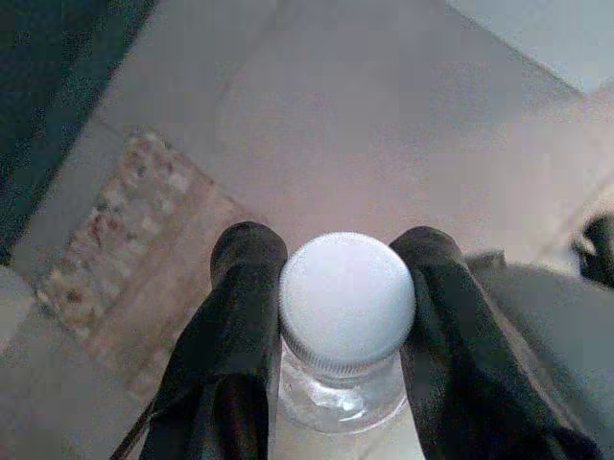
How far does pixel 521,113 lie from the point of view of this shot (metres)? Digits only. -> 0.585
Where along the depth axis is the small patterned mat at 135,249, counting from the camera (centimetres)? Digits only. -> 70.7
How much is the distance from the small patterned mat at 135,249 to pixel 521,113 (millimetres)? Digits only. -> 685
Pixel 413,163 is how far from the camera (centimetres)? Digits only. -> 61.3
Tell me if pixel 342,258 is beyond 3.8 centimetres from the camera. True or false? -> True.
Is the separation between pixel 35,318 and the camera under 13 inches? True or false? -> False.
